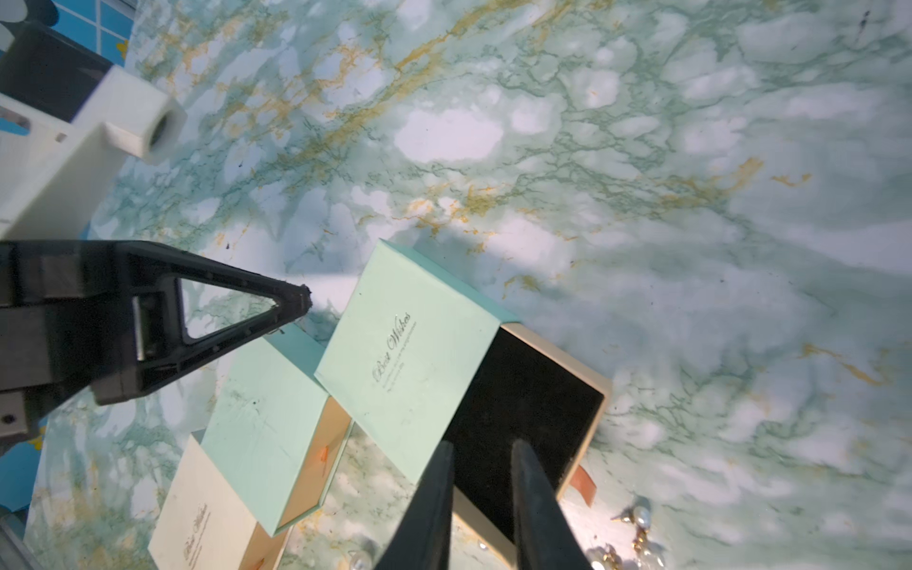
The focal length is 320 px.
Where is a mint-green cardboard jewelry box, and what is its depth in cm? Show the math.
Location: (277, 432)
Edges: (234, 360), (328, 485)
Size in the image = sqrt((328 - 234)^2 + (485 - 360)^2) = 156 px
Real size ≈ 10.6 cm
Depth = focal length * real size / size in the image = 320 * 10.6 / 156 = 21.7 cm
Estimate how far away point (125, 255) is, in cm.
14.1
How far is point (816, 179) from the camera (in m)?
0.144
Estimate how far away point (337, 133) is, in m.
0.265
